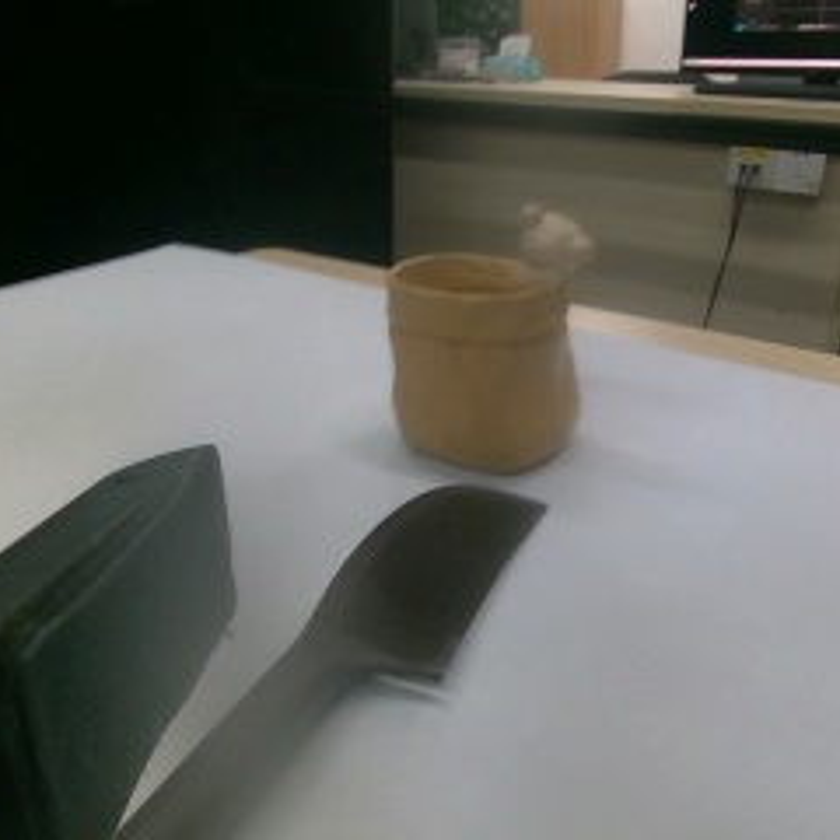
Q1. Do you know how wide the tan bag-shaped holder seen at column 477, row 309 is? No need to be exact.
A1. About 7 centimetres.

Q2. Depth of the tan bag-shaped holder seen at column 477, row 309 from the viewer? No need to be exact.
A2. About 30 centimetres.

